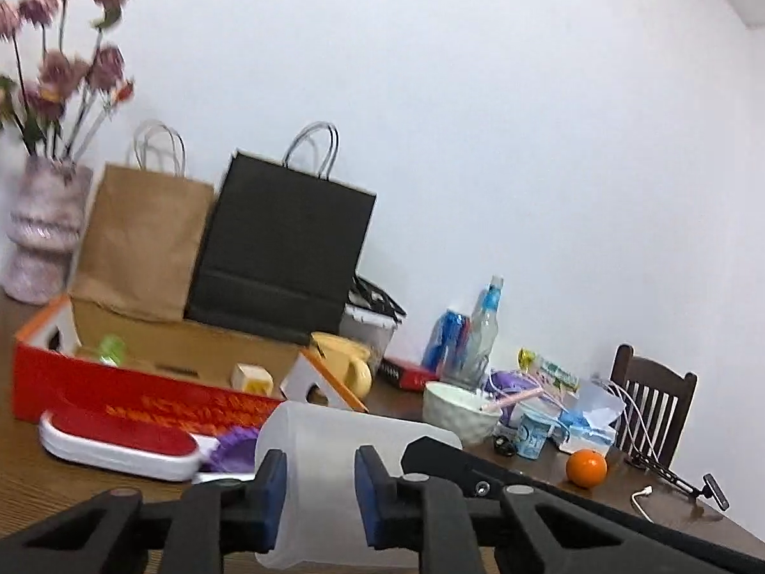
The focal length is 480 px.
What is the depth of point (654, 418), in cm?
112.8
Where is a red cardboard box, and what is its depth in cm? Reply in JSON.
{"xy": [121, 386], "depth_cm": 37.3}
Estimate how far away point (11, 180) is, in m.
0.72
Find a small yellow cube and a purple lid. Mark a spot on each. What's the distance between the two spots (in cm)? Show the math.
Small yellow cube: at (251, 377), depth ~ 59.2 cm
Purple lid: at (233, 450), depth ~ 37.0 cm
Difference in the image plane ~ 4.6 cm
Depth difference = 59.2 - 37.0 = 22.2 cm
Total distance = sqrt(difference in the image plane**2 + depth difference**2) = sqrt(4.6**2 + 22.2**2) = 22.7 cm
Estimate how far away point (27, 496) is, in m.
0.27
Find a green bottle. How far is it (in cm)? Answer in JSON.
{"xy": [110, 347], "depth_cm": 53.9}
